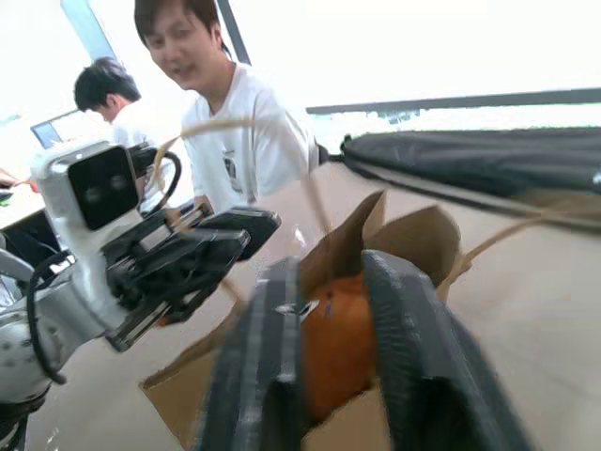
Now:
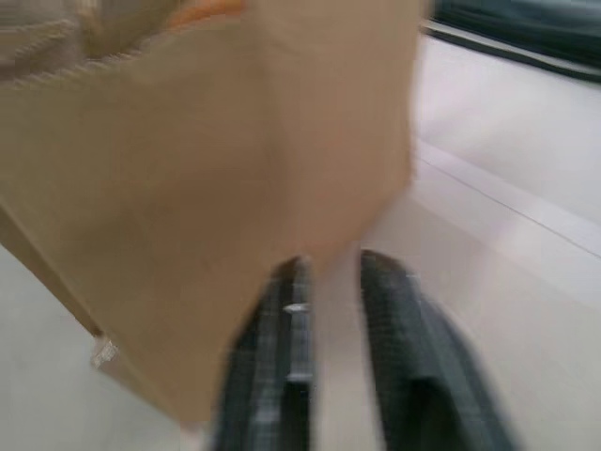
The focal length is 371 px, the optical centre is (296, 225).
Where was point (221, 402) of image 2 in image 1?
on the gripper
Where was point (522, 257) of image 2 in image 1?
[550, 411]
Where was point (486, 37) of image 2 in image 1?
[501, 191]
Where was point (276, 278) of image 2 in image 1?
on the gripper
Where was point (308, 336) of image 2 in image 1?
on the gripper
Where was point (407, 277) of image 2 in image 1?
on the gripper
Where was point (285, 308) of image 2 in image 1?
on the gripper
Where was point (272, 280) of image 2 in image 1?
on the gripper
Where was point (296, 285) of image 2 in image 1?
on the gripper
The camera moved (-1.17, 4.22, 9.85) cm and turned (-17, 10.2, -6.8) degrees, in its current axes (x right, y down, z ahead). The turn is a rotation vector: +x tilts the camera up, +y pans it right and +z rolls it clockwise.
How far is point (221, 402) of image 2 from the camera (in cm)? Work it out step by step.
Match in image 1: it moves with the camera, so can't triangulate
Estimated depth ≈ 6.1 cm
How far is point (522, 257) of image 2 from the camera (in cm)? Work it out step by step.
Match in image 1: (550, 411)
Lens distortion: small
Corrected for the turn = (550, 411) rotated by (17, -10.2, 6.8) degrees = (431, 298)
Disparity in x = 431 − 522 = -91 px
Pixels from centre = 431 − 296 = 135 px
Depth = (focal length × move right − pixels from centre × move ahead) / disparity = (371 × (-1.17) − 135 × 9.85) / (-91) = (-434.07 − 1329.75) / (-91) = -1763.82 / (-91) = 19.4 cm
